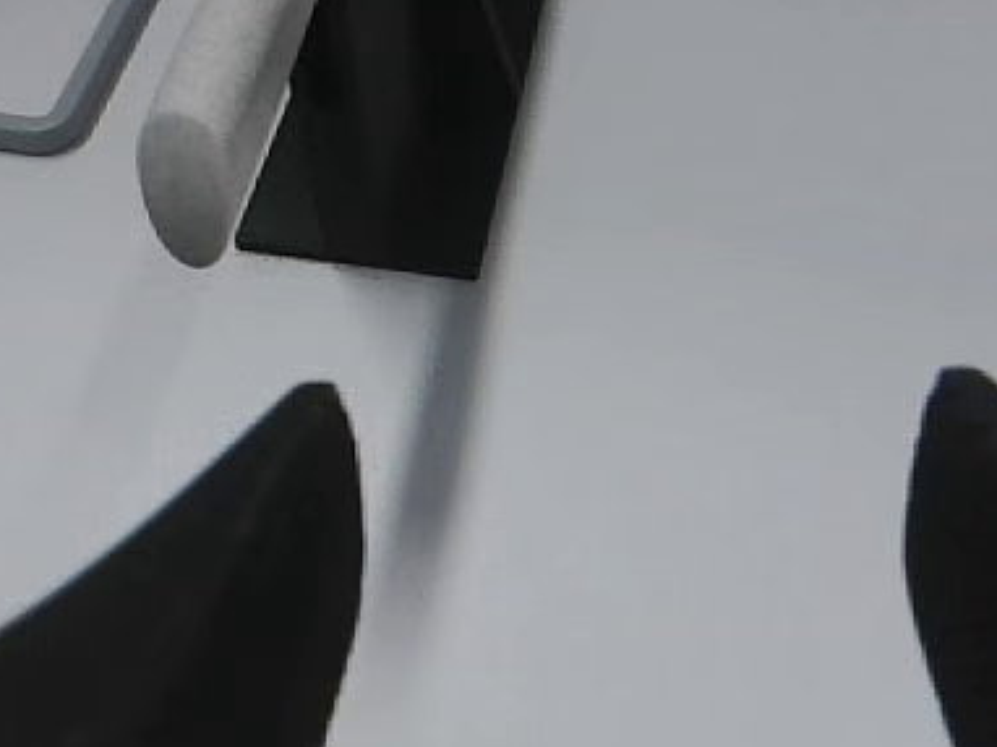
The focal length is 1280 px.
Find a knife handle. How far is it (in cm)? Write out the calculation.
Pixel: (249, 37)
Edge pixels: (194, 13), (297, 51)
Span in the image = sqrt((297 - 194)^2 + (51 - 13)^2) = 110 px
Actual span ≈ 2.4 cm
Distance = focal length * actual span / span in the image = 1280 * 2.4 / 110 = 27.9 cm
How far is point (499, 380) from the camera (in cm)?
39.1
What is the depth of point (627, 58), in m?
0.48
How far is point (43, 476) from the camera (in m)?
0.36
